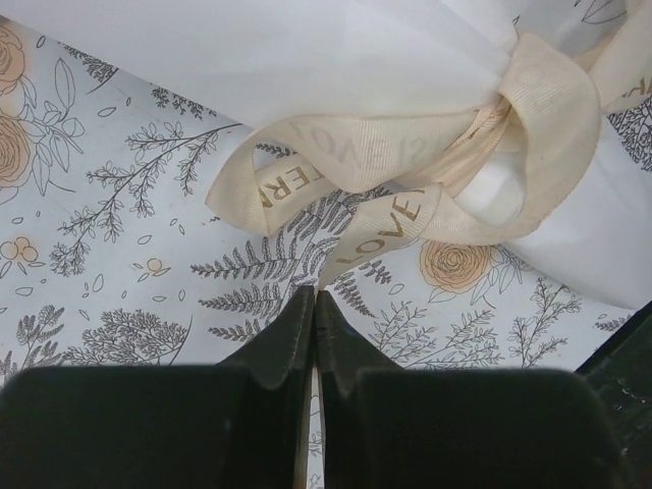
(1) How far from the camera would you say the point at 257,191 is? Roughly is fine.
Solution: Around 15 cm
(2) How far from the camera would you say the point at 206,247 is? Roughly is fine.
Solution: Around 21 cm
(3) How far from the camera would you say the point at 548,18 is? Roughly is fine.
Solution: Around 18 cm
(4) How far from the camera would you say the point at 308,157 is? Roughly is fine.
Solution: Around 14 cm
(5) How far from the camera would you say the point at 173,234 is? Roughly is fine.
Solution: Around 20 cm
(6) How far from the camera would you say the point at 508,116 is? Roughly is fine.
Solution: Around 14 cm
